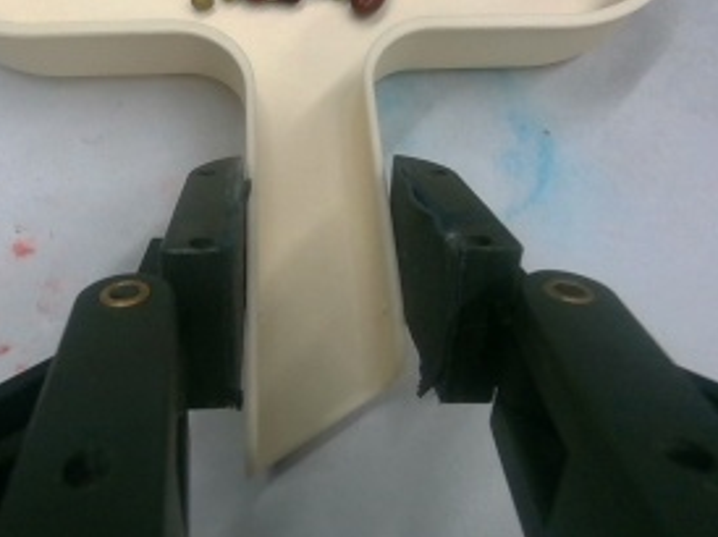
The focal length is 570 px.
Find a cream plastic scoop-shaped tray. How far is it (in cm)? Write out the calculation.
Location: (61, 1)
Opposite edges: (288, 6), (288, 451)
Apparent size = 451 - 6 = 445 px
Real size ~ 9.8 cm
Depth = focal length * real size / apparent size = 570 * 9.8 / 445 = 12.6 cm
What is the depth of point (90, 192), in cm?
12.7
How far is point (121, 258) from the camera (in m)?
0.123
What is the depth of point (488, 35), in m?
0.115
